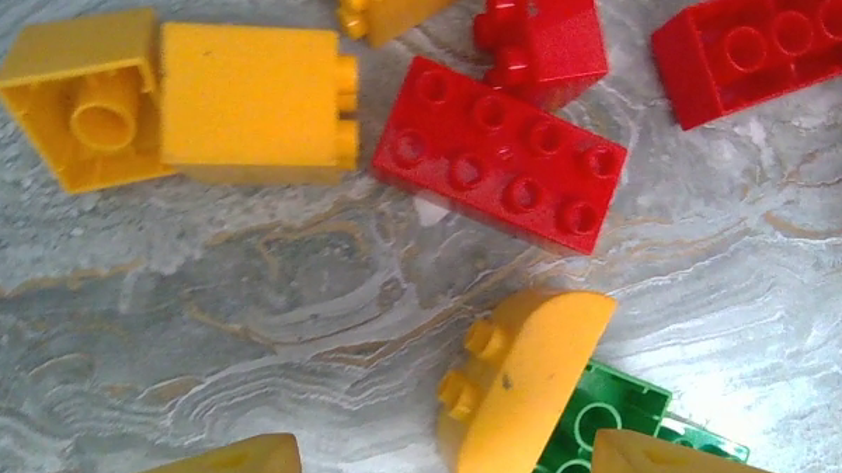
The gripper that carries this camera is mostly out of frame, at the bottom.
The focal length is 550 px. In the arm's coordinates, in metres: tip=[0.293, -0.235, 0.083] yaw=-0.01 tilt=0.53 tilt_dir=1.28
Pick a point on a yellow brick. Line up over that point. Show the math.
Yellow brick: pixel (256, 97)
Where the gripper would land: (407, 392)
Gap right in the picture ≈ -0.038 m
Gap up in the picture ≈ 0.073 m
Picture right, in the arm's axes = (cos(yaw), sin(yaw)) = (cos(-0.01), sin(-0.01)) = (1.000, -0.010)
Picture up, in the arm's axes = (-sin(yaw), cos(yaw)) = (0.010, 1.000)
Move = gap right * picture right + gap up * picture up = -0.038 * (1.000, -0.010) + 0.073 * (0.010, 1.000) = (-0.037, 0.073) m
New position = tip + move = (0.293, -0.235) + (-0.037, 0.073) = (0.256, -0.162) m
Length of the move = sqrt((-0.037)^2 + 0.073^2) = 0.082 m
Lined up before moving (within 0.02 m)? 0.082 >= 0.02, so no
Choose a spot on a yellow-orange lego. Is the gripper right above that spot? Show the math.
Yellow-orange lego: pixel (505, 399)
Where the gripper would land: (407, 392)
Gap right in the picture ≈ 0.020 m
Gap up in the picture ≈ 0.003 m
Picture right, in the arm's axes = (cos(yaw), sin(yaw)) = (cos(-0.01), sin(-0.01)) = (1.000, -0.010)
Picture up, in the arm's axes = (-sin(yaw), cos(yaw)) = (0.010, 1.000)
Move = gap right * picture right + gap up * picture up = 0.020 * (1.000, -0.010) + 0.003 * (0.010, 1.000) = (0.020, 0.003) m
New position = tip + move = (0.293, -0.235) + (0.020, 0.003) = (0.313, -0.232) m
Length of the move = sqrt(0.020^2 + 0.003^2) = 0.02022 m
Lined up (within 0.02 m)? 0.02022 >= 0.02, so no
